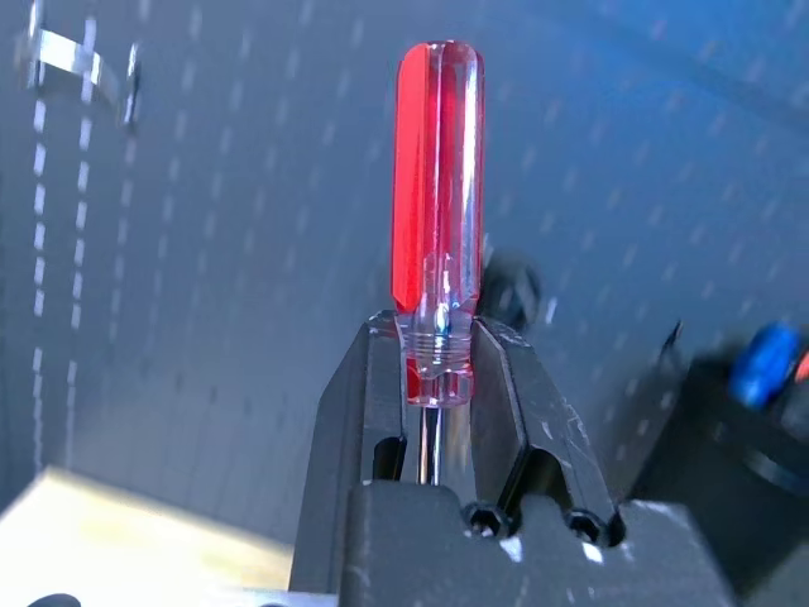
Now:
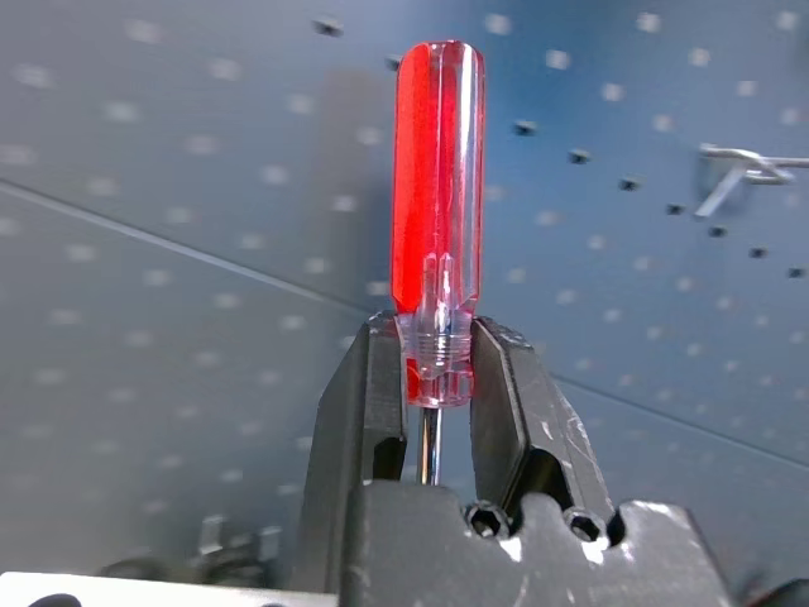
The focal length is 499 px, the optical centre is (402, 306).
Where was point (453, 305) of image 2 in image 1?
moved
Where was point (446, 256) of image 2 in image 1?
moved
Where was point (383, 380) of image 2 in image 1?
on the gripper
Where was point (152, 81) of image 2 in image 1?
out of view
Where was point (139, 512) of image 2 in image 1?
hidden
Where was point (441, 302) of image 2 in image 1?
moved
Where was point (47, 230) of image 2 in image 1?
out of view
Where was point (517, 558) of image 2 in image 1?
on the gripper
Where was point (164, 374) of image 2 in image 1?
hidden
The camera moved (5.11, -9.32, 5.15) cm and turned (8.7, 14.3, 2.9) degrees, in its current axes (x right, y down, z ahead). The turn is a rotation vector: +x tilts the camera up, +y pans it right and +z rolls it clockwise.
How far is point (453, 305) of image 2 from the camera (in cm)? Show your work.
Match in image 1: it moved, so can't triangulate
Depth by eye ≈ 11.9 cm
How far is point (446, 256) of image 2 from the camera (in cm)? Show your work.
Match in image 1: it moved, so can't triangulate
Depth by eye ≈ 11.9 cm
